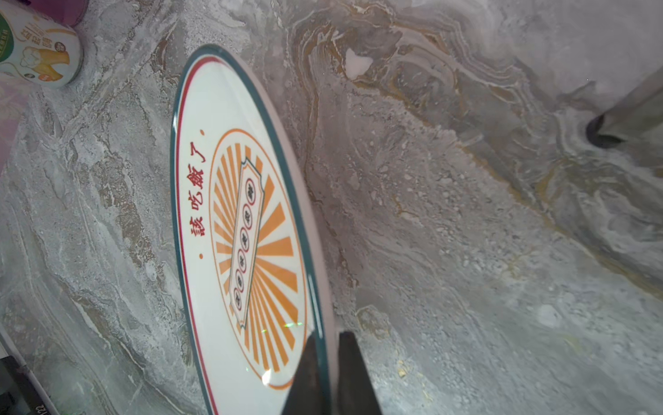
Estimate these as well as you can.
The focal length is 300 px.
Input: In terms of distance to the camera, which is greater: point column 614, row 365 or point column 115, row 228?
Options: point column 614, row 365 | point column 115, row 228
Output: point column 115, row 228
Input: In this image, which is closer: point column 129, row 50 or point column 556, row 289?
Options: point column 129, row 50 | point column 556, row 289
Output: point column 556, row 289
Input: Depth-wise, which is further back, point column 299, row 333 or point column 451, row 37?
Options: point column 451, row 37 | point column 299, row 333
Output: point column 451, row 37
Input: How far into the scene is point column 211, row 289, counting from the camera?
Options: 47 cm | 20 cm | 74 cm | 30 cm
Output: 20 cm
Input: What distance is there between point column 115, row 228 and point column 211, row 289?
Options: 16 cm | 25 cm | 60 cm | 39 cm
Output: 16 cm
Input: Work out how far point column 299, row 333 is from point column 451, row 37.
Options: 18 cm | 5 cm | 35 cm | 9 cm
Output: 18 cm
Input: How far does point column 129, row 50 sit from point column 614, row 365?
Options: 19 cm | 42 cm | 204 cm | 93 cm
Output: 42 cm
